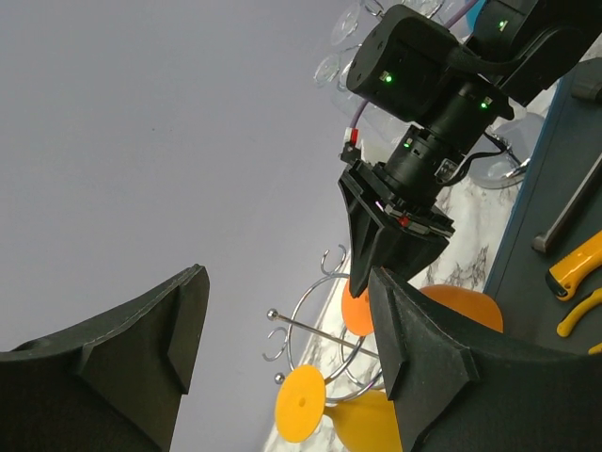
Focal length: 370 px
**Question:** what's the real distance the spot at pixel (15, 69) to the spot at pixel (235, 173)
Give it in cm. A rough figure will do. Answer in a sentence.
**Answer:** A straight line from the spot at pixel (15, 69) to the spot at pixel (235, 173) would be 37 centimetres long.

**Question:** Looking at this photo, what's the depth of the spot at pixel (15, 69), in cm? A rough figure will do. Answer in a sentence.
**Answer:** From the lens, the spot at pixel (15, 69) is about 55 centimetres away.

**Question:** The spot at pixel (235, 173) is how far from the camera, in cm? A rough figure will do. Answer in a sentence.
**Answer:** The depth of the spot at pixel (235, 173) is 74 centimetres.

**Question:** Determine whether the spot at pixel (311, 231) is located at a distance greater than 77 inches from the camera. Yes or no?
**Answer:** no

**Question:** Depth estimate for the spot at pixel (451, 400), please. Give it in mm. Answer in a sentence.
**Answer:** The camera is separated from the spot at pixel (451, 400) by 70 millimetres.

